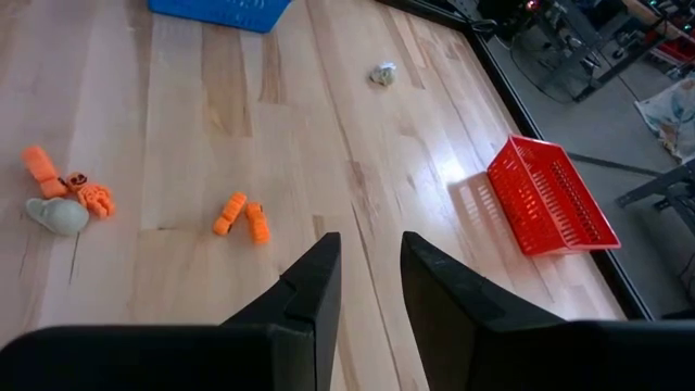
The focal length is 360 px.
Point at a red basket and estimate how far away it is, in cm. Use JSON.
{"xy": [544, 218], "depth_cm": 38.6}
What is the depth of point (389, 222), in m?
0.348
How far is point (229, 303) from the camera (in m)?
0.243
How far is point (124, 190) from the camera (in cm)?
25.1
